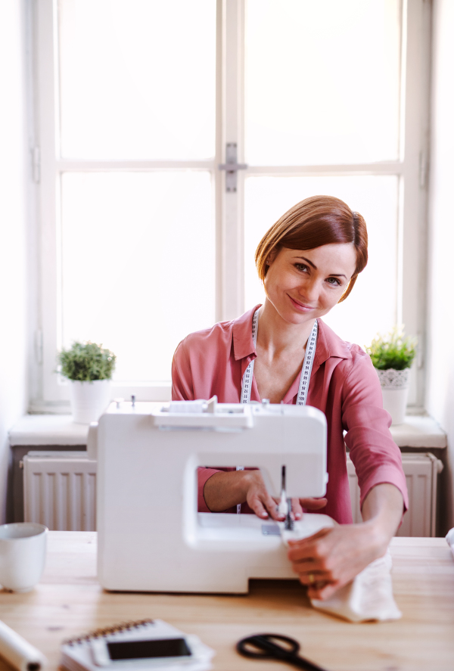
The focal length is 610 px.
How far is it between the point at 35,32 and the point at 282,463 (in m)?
2.22

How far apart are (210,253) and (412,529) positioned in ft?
4.44

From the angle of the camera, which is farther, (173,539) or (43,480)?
(43,480)

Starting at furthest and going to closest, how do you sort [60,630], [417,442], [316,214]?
[417,442]
[316,214]
[60,630]

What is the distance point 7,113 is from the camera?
2266 millimetres

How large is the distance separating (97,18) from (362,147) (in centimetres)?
122

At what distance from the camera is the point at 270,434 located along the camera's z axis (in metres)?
1.11

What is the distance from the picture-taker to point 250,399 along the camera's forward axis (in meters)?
1.58

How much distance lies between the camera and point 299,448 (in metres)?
1.12

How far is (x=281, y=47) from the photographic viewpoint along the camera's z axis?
8.17ft

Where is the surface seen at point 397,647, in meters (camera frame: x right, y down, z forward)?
(0.26, 0.47, 0.91)

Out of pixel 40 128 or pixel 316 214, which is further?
pixel 40 128

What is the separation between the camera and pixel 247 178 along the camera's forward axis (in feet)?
8.30

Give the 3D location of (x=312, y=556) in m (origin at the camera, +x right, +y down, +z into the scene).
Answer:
(0.15, 0.38, 1.04)

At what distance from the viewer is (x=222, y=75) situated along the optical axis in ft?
8.14

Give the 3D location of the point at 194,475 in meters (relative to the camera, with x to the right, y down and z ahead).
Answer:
(-0.06, 0.26, 1.14)

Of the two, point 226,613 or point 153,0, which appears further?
point 153,0

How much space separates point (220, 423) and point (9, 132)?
1.71 metres

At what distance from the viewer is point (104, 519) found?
1109mm

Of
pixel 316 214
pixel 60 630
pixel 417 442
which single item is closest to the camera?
pixel 60 630

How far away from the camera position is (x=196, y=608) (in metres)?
1.04

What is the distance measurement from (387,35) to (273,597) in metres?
2.26

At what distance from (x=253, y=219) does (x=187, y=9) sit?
35.5 inches
